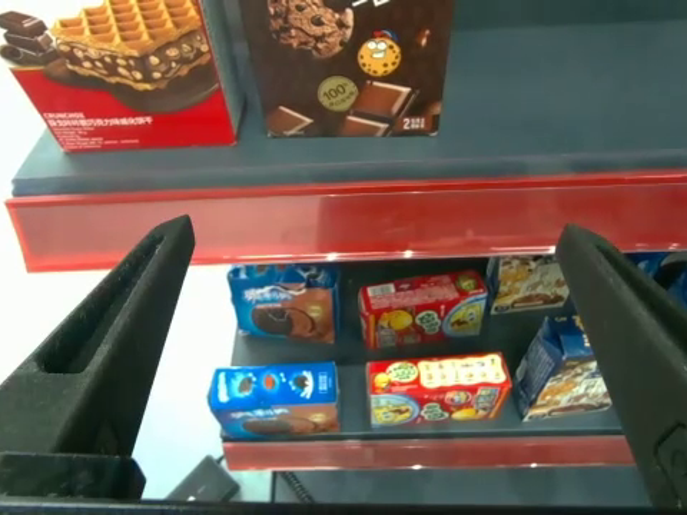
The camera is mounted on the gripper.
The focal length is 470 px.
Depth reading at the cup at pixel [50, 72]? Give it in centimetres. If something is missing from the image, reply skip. skip
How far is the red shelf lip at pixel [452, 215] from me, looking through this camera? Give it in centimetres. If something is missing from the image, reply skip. about 22.6 cm
